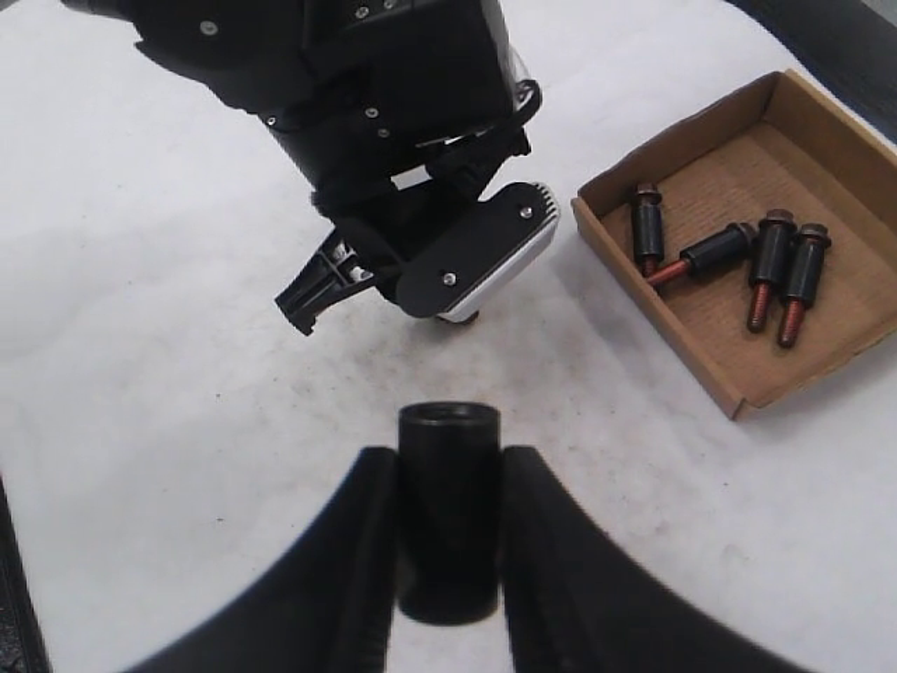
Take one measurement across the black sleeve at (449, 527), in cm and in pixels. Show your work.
True span: about 3.5 cm
Opposite edges: (449, 401), (449, 626)
Apparent span = 626 - 401 = 225 px
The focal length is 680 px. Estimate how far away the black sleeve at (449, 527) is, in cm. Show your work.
Depth = focal length * true span / apparent span = 680 * 3.5 / 225 = 10.6 cm
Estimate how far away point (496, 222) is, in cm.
28.8
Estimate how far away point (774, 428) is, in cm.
37.7
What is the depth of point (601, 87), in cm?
48.6
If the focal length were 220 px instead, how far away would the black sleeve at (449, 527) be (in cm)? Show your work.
Depth = focal length * true span / apparent span = 220 * 3.5 / 225 = 3.4 cm
